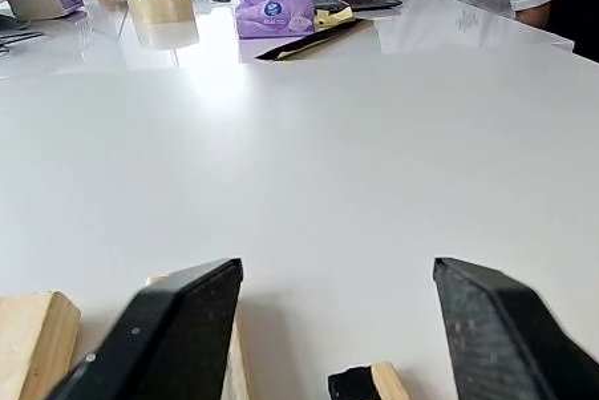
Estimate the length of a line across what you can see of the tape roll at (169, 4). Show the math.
Physical size ~ 10.2 cm
Opposite edges: (131, 8), (192, 4)
Size in pixels = sqrt((192 - 131)**2 + (8 - 4)**2) = 61 px
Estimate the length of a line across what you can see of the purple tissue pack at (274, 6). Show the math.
Physical size ~ 10.8 cm
Opposite edges: (235, 8), (312, 5)
Size in pixels = sqrt((312 - 235)**2 + (8 - 5)**2) = 77 px
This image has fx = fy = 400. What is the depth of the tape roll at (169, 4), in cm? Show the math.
Distance = focal length * physical size / size in pixels = 400 * 10.2 / 61 = 66.9 cm
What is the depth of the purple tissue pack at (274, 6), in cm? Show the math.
Distance = focal length * physical size / size in pixels = 400 * 10.8 / 77 = 56.1 cm
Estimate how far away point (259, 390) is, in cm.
14.4
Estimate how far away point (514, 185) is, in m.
0.25
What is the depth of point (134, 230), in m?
0.23
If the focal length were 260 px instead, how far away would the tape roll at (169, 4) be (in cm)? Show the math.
Distance = focal length * physical size / size in pixels = 260 * 10.2 / 61 = 43.5 cm
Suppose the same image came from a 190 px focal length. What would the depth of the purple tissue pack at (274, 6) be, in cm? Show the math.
Distance = focal length * physical size / size in pixels = 190 * 10.8 / 77 = 26.6 cm
